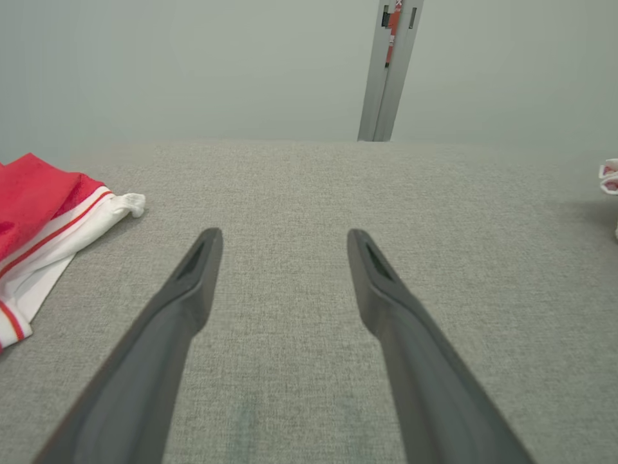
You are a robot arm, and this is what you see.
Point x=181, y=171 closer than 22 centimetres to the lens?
No

